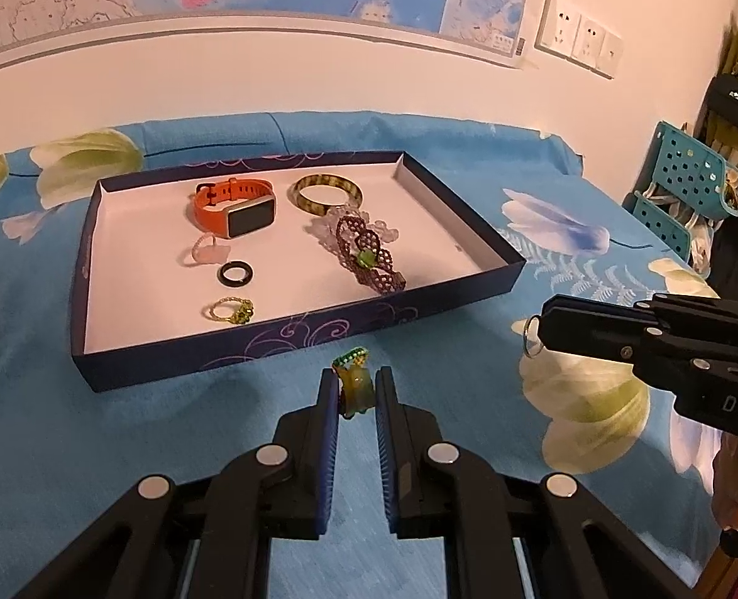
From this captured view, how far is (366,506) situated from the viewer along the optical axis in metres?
0.160

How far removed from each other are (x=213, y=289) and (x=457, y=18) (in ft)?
1.387

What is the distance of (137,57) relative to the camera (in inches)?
10.46

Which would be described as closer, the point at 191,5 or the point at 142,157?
the point at 191,5

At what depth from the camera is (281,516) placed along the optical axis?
2.69 inches

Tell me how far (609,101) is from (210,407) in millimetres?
827

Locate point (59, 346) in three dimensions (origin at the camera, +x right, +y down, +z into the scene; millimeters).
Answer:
(-182, 31, 173)

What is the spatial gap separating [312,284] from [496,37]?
1.409ft

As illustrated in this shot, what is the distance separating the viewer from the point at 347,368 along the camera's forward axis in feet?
0.416

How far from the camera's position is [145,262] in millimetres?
236

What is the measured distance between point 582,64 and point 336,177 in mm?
514

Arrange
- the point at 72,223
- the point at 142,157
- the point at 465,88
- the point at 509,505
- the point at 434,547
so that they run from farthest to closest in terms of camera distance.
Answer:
the point at 465,88 > the point at 142,157 > the point at 72,223 > the point at 434,547 > the point at 509,505

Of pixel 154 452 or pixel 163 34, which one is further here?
pixel 163 34

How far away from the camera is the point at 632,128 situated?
0.683 m

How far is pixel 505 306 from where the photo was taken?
28.1 centimetres

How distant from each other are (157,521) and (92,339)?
171mm

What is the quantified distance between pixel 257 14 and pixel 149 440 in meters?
0.372

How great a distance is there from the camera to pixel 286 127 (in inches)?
14.67

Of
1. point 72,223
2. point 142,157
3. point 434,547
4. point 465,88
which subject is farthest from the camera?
point 465,88

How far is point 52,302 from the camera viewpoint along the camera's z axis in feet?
0.626

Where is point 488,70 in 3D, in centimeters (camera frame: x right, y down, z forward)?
(16.7, -31.2, 44.6)

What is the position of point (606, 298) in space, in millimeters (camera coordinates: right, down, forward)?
(224, 1, 316)

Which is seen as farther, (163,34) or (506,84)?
(506,84)
